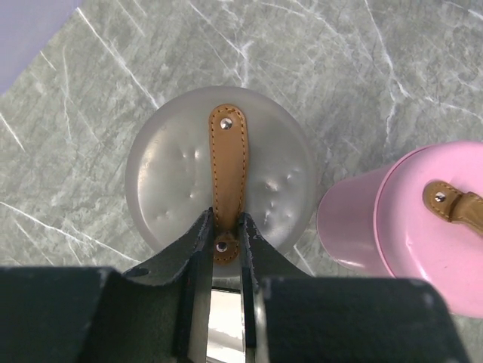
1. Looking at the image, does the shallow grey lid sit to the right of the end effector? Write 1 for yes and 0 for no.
0
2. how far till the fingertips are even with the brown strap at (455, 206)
1.4 cm
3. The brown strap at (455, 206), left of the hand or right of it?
right
